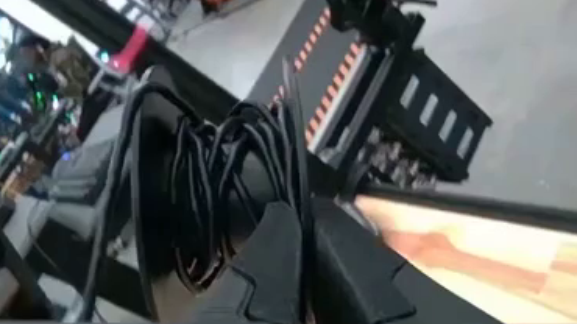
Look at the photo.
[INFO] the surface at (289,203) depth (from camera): 0.102 m
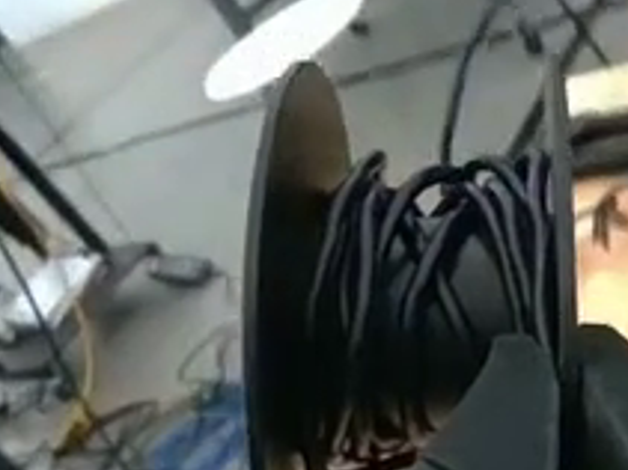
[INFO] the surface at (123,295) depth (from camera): 3.189 m
